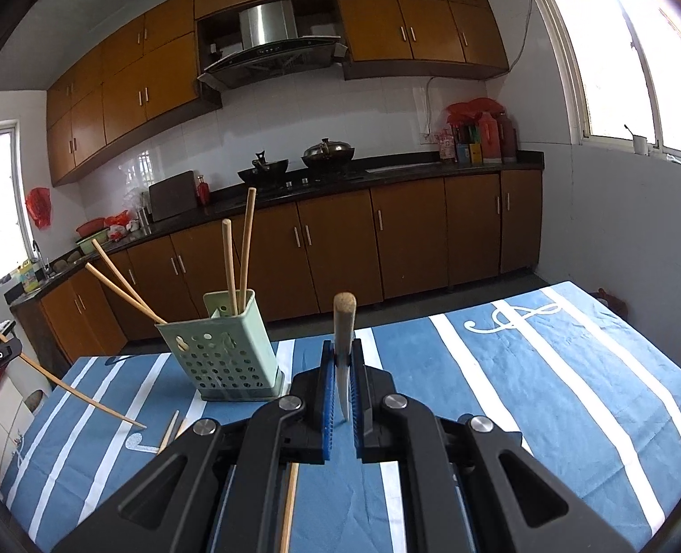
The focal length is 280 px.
### I'm trying to figure out if the point at (x=357, y=506) or the point at (x=504, y=157) is closer to the camera. Which?
(A) the point at (x=357, y=506)
(B) the point at (x=504, y=157)
A

### Looking at this photo, what's the depth of the point at (x=235, y=146)?
(A) 1.7 meters
(B) 3.2 meters
A

### Looking at this photo, what's the depth of the point at (x=291, y=190)?
(A) 1.4 meters
(B) 3.1 meters
A

### How far is the point at (x=403, y=250) from me, looking through this camera?
(A) 1.5 meters
(B) 1.0 meters
(C) 0.6 meters
A

